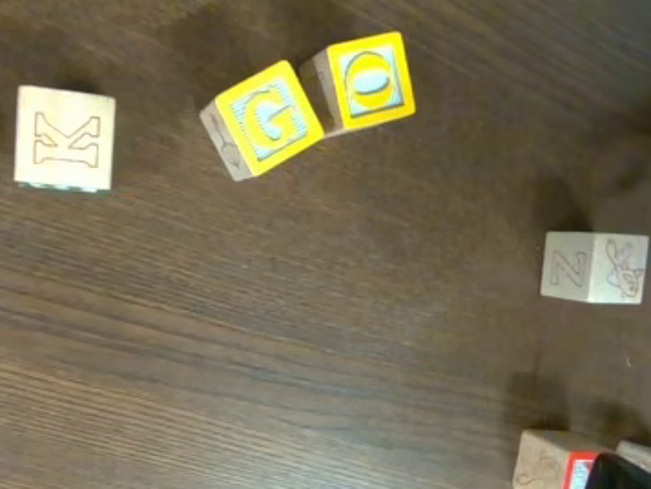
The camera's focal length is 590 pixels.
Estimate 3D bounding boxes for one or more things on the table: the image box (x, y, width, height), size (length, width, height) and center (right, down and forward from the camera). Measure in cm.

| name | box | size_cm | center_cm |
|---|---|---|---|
| wooden letter block | [542, 232, 107, 73] | [3.0, 3.0, 3.1] | [11.8, 1.1, 28.4] |

